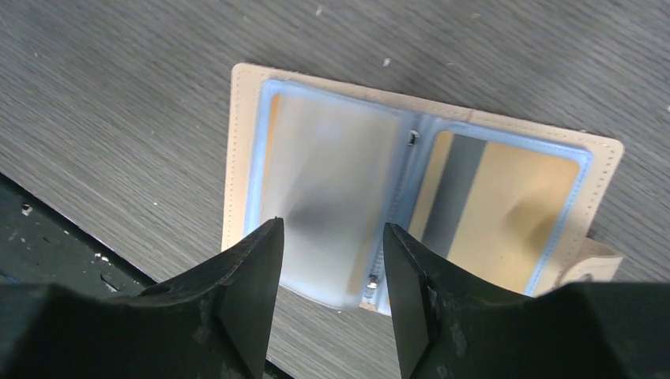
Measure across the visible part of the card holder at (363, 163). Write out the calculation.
Physical size ~ 13.6 cm
Edge pixels: (249, 180), (553, 249)
Size in pixels = sqrt((553 - 249)**2 + (249 - 180)**2) = 312 px
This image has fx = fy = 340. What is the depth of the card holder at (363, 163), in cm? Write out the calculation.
Depth = focal length * physical size / size in pixels = 340 * 13.6 / 312 = 14.8 cm
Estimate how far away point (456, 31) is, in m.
0.13
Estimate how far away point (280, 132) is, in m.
0.15
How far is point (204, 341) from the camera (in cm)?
6.4
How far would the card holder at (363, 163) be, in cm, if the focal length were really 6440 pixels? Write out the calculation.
Depth = focal length * physical size / size in pixels = 6440 * 13.6 / 312 = 280.7 cm
